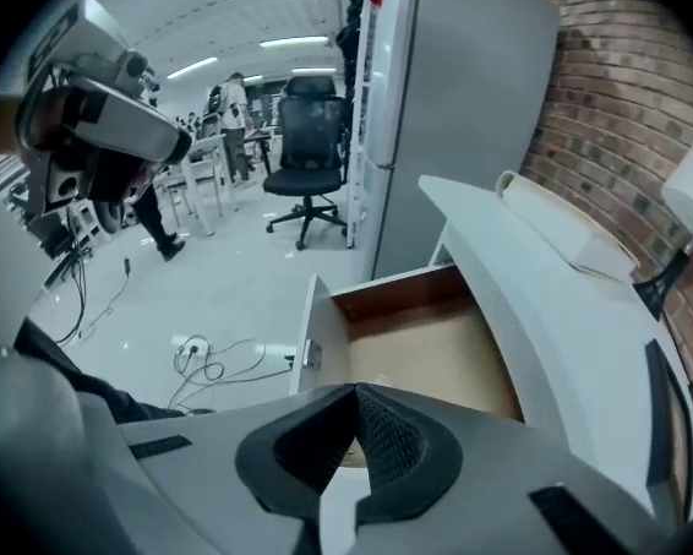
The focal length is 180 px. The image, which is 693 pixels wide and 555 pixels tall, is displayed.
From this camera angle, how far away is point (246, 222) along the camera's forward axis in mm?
1605

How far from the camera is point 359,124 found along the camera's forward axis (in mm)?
827

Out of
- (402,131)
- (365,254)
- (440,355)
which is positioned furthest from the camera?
(365,254)

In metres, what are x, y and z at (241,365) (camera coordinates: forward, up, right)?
(0.729, -0.389, -0.481)

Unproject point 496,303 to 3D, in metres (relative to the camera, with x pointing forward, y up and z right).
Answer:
(0.151, -0.024, 0.151)

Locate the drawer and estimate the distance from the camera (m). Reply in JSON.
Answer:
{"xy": [427, 346], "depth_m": 0.309}

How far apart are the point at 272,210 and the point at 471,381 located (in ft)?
6.586

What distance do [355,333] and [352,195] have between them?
3.191ft

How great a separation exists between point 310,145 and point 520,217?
157.3cm

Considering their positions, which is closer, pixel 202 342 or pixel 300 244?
pixel 202 342

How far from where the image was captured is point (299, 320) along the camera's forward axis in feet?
3.038

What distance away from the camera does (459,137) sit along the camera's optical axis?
449mm

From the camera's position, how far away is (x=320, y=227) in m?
1.579

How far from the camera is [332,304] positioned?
14.18 inches

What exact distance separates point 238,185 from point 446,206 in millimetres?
2988

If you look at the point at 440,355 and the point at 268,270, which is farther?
the point at 268,270

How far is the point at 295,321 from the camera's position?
3.020ft

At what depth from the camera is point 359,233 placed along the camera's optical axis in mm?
1070
